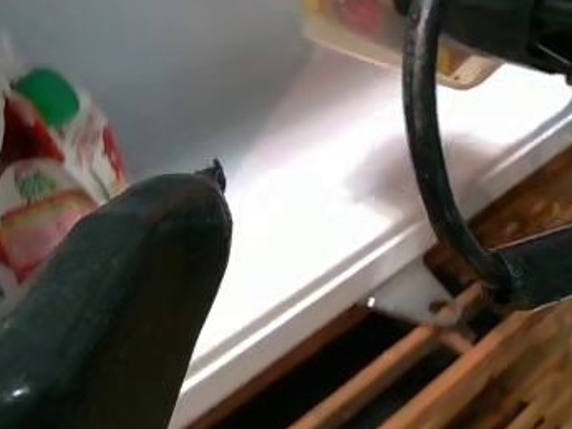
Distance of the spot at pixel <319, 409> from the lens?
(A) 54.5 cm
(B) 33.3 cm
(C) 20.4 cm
B
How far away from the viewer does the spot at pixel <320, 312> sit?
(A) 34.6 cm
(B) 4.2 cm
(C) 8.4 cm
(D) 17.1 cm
A
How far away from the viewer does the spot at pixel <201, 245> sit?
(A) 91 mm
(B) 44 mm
A
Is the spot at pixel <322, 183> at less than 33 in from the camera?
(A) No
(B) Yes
B
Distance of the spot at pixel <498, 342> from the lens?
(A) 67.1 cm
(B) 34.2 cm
B
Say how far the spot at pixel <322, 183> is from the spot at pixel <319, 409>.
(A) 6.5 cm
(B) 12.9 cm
B
